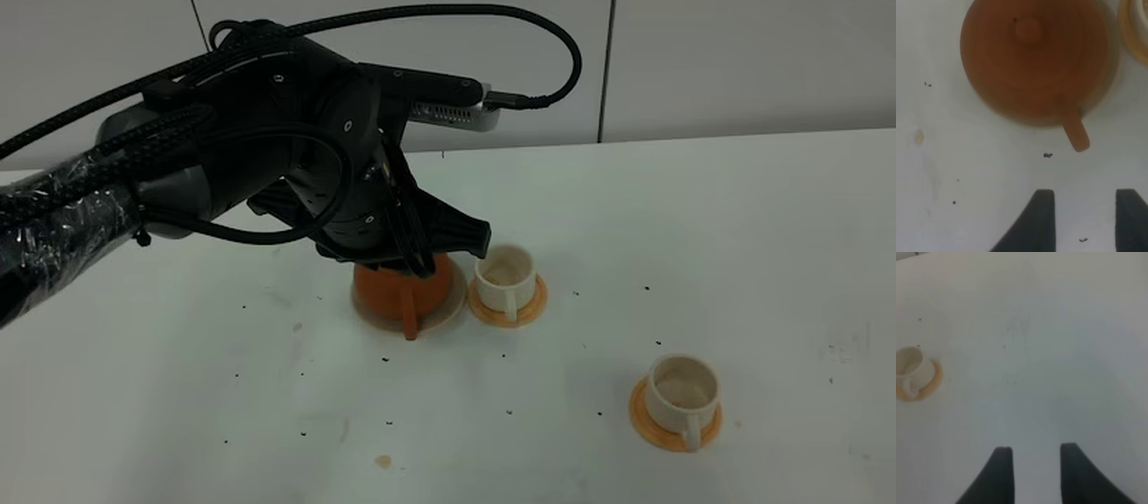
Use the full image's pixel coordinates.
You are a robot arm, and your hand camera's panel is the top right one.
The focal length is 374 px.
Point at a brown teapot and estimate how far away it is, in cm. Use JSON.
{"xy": [1034, 48], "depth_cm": 19.6}
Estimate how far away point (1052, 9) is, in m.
0.20
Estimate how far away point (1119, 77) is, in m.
0.26
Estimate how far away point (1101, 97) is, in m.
0.26
